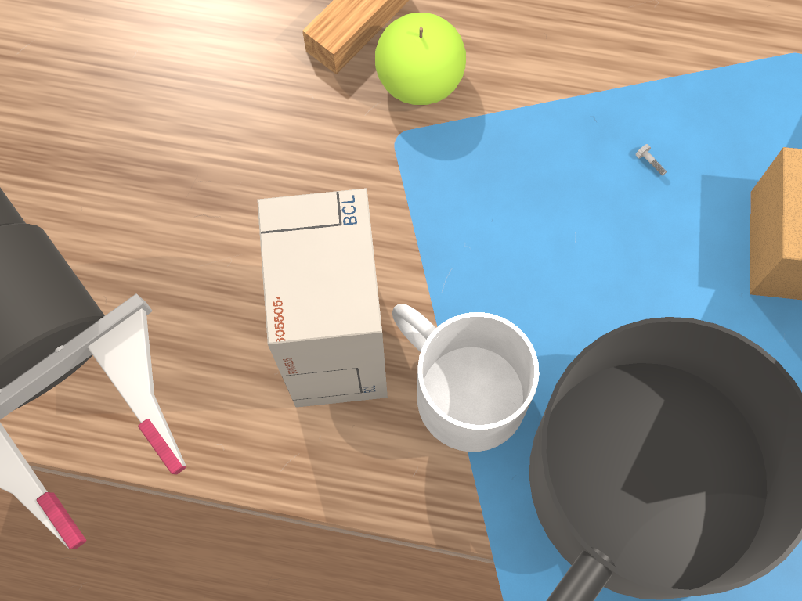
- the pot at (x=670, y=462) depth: 74.8 cm
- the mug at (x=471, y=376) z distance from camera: 76.8 cm
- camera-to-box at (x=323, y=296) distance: 62.2 cm
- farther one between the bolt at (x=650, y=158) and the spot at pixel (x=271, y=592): The spot at pixel (x=271, y=592)
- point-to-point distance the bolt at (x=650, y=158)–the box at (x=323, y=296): 32.0 cm
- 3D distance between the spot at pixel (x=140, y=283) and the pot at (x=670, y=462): 39.8 cm
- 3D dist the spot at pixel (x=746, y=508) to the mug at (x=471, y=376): 20.7 cm
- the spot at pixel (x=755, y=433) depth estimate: 75.2 cm
